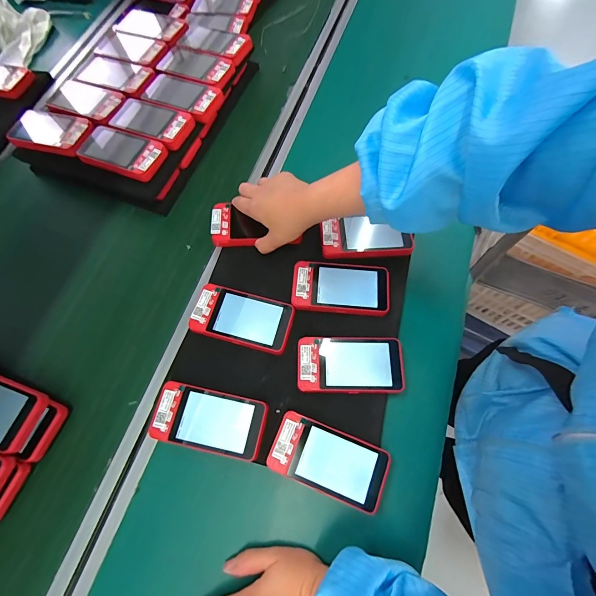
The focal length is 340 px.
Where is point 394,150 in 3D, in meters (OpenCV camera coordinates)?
(0.075, -0.116, 0.267)

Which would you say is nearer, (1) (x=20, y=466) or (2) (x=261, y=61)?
(1) (x=20, y=466)

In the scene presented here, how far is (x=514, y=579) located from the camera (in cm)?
28.7

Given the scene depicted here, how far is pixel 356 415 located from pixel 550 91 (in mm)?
325

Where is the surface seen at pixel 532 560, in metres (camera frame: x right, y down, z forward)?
(0.192, 0.216, 0.280)

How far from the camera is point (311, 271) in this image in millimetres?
429

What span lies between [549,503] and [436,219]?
254 mm

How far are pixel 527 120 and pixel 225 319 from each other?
33.3cm

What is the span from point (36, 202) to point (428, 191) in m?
0.592

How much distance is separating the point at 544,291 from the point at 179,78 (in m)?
0.832

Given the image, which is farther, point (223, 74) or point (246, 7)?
point (246, 7)

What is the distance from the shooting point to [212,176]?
546 mm

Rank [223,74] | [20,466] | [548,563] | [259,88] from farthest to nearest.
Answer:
[259,88] → [223,74] → [20,466] → [548,563]

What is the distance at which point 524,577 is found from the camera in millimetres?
280

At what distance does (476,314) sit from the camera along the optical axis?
1011 millimetres

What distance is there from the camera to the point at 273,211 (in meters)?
0.402

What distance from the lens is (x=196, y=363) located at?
407 mm

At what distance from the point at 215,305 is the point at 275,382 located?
0.118 m

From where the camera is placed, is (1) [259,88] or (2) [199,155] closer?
(2) [199,155]

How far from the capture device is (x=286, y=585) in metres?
0.315

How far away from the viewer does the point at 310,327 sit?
1.383 feet

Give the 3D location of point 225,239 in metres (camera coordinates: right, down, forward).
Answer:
(-0.095, -0.077, 0.448)

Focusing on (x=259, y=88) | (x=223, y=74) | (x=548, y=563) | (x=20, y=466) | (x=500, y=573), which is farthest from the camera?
(x=259, y=88)
